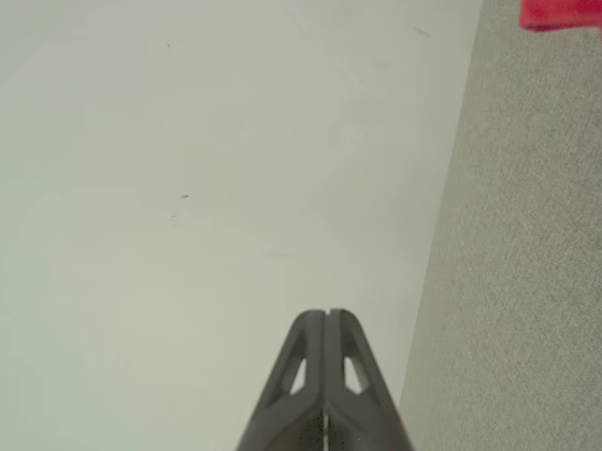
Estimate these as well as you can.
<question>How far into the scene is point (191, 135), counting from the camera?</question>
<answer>Around 56.2 centimeters.</answer>
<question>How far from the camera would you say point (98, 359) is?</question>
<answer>Around 70.7 centimeters.</answer>
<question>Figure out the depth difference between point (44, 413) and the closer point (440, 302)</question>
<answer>Around 36.9 centimeters.</answer>
